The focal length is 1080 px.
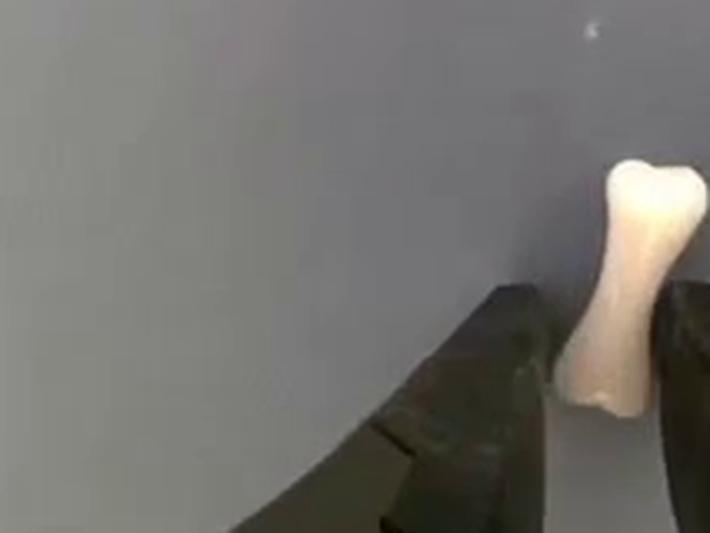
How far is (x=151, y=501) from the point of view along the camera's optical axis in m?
0.123

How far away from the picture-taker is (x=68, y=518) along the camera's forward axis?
0.125 meters

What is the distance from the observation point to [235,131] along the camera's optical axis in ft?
0.356

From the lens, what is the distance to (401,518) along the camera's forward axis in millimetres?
64

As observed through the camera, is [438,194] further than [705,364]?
Yes

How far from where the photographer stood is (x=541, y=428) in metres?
0.074

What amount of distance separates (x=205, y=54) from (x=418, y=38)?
21 millimetres

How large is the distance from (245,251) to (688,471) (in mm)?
48

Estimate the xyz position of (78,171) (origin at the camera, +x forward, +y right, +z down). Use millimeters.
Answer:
(112, -27, -10)

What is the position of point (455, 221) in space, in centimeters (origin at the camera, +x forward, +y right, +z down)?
(10.8, 1.0, -0.5)

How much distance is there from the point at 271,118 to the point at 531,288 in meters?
0.030

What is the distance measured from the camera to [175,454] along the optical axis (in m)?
0.121

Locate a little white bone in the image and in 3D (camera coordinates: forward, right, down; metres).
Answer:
[628, 288], at (0.107, 0.027, 0.002)

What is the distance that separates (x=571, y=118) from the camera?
0.103 meters

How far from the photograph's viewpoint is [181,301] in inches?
4.53

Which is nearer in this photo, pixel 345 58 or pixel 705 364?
pixel 705 364

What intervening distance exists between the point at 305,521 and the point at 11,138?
0.207 feet
